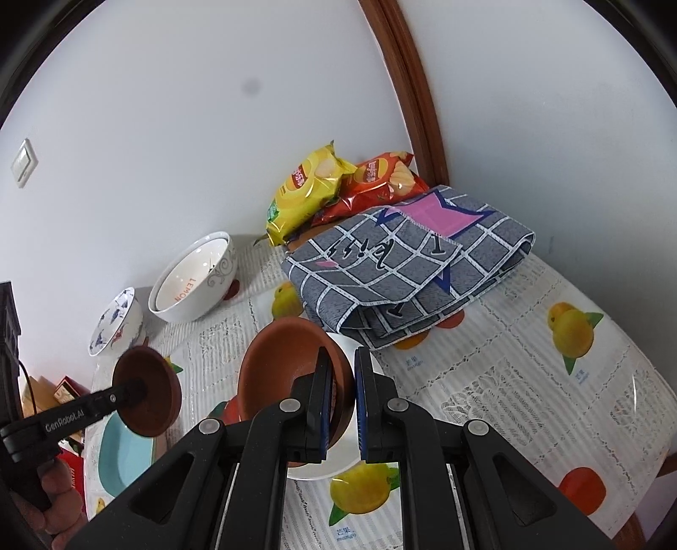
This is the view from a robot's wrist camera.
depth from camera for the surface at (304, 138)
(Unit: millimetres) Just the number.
443

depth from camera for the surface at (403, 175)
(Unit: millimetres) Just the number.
356

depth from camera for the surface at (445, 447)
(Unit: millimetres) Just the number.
63

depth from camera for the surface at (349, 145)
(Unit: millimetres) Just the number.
481

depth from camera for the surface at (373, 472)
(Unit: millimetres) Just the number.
175

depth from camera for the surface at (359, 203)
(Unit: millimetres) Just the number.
393

